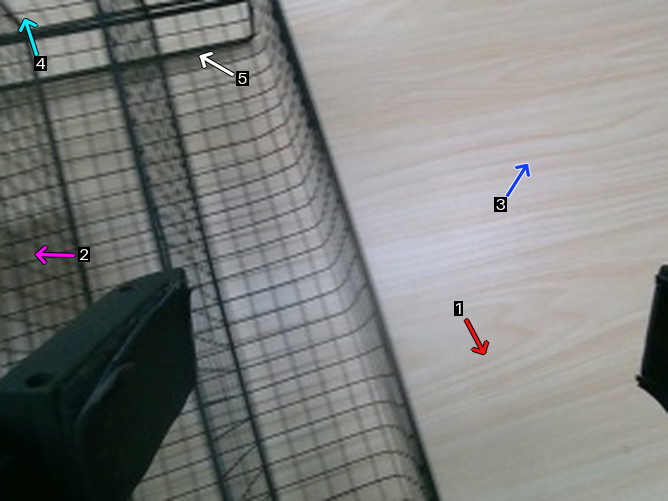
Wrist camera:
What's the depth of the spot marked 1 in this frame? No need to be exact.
approximately 327 mm
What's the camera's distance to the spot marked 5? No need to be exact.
approximately 364 mm
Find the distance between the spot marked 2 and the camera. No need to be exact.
approximately 326 mm
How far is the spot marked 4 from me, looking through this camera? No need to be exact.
approximately 358 mm
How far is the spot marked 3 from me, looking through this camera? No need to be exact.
approximately 359 mm
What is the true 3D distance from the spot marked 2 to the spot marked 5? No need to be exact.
approximately 167 mm
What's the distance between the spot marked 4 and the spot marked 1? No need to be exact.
approximately 373 mm
